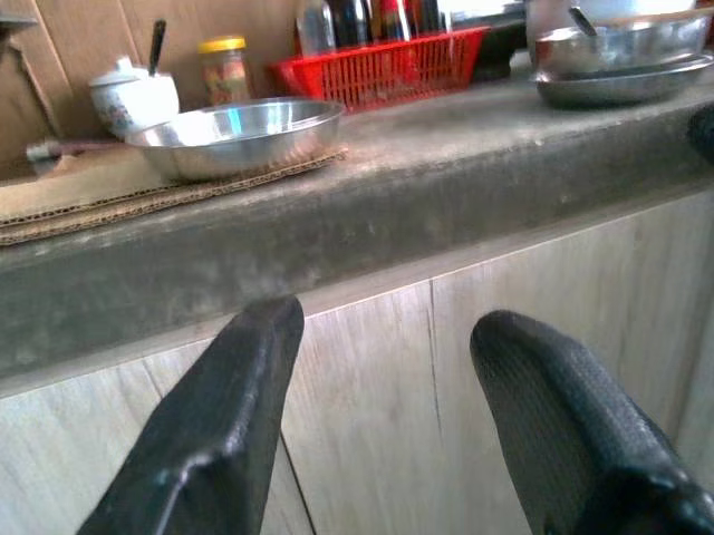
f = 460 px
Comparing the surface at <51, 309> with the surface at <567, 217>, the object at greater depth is the surface at <567, 217>.
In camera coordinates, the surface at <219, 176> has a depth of 34.9 centimetres.
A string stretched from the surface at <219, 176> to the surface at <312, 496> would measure 32.1 centimetres.
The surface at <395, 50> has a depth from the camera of 62.9 centimetres.
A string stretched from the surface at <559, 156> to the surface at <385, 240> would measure 16.4 centimetres.
